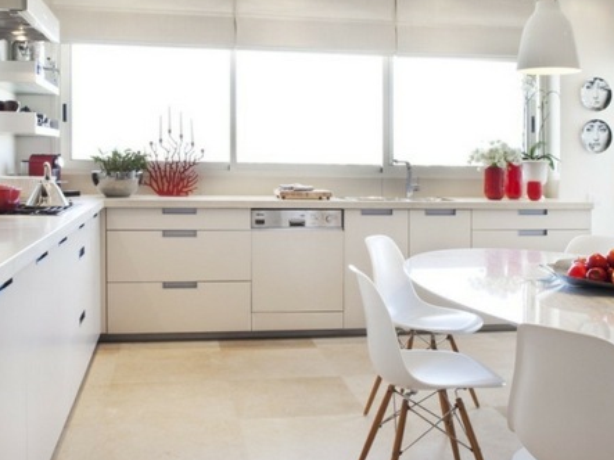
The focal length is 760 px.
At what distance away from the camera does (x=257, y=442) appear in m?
3.10

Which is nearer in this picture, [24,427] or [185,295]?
[24,427]

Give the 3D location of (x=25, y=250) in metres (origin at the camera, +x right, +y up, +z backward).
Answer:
(-0.78, -0.06, -2.09)

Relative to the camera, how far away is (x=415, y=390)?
2549 mm

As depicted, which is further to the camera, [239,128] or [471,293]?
[239,128]

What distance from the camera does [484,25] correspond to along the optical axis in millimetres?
5680

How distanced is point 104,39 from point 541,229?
10.8 feet

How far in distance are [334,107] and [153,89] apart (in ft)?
4.35

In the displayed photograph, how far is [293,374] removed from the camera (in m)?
4.14

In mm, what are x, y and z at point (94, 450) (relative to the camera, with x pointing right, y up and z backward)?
(-833, -869, -2987)

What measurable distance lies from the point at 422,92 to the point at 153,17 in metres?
2.05

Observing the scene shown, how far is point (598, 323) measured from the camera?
6.65ft

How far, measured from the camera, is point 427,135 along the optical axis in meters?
5.74

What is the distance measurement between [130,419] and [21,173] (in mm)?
2362

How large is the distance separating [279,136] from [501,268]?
2772 millimetres

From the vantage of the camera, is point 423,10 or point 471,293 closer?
point 471,293

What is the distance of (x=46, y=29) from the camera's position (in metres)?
3.58

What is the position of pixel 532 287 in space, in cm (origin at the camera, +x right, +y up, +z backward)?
(78, -20, -261)

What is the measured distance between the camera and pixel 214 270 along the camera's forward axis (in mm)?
4889

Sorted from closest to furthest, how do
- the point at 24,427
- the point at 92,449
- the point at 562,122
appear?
the point at 24,427, the point at 92,449, the point at 562,122

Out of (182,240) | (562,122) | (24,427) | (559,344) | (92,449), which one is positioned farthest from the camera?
(562,122)

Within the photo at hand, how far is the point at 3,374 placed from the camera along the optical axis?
6.40ft

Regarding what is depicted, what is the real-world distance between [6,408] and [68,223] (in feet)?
3.91
